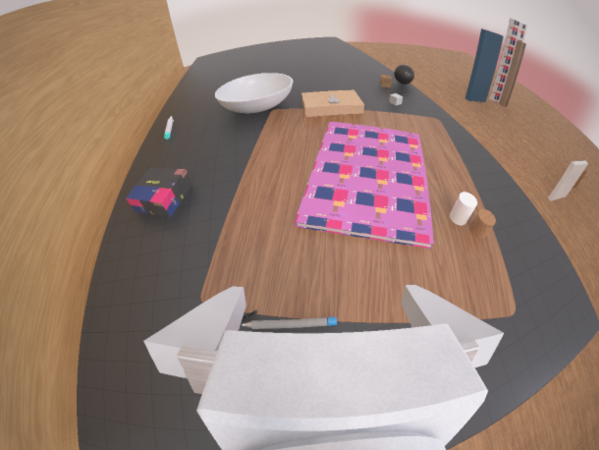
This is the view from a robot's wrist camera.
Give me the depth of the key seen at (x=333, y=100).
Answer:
The camera is 18.2 inches from the key seen at (x=333, y=100).
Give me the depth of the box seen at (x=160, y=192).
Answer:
The camera is 12.7 inches from the box seen at (x=160, y=192).
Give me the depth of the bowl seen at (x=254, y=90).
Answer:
The camera is 21.9 inches from the bowl seen at (x=254, y=90).
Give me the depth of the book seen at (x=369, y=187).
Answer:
The camera is 12.9 inches from the book seen at (x=369, y=187).
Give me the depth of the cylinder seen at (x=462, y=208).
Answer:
The camera is 10.6 inches from the cylinder seen at (x=462, y=208).
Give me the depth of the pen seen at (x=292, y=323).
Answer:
The camera is 8.9 inches from the pen seen at (x=292, y=323).
